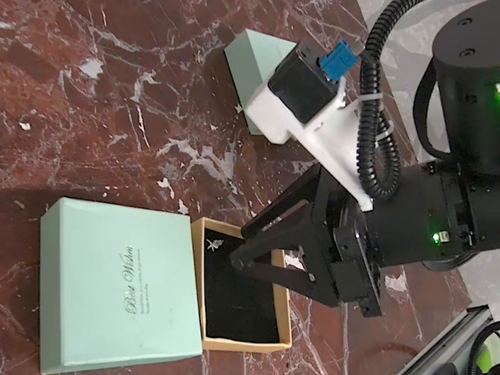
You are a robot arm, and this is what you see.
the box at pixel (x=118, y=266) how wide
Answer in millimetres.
94 mm
